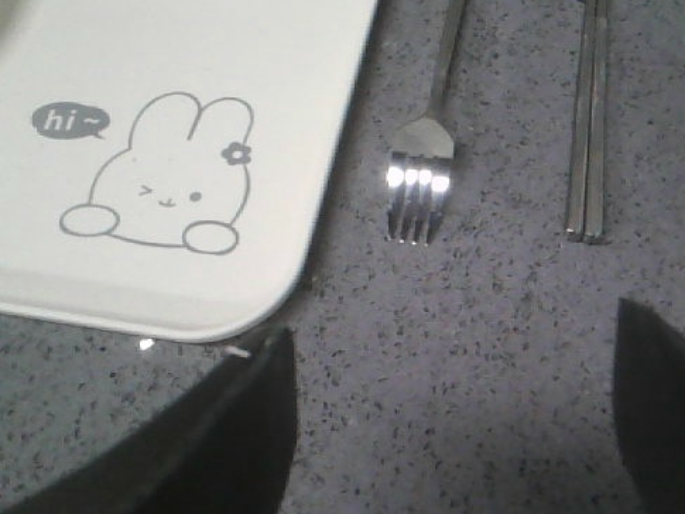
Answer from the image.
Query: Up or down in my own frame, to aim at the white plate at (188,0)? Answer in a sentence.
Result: The answer is up.
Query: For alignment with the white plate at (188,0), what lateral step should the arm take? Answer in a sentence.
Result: It comes to 12.5 cm to the left.
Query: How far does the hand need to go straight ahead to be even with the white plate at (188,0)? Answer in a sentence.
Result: That'd be 23.6 cm.
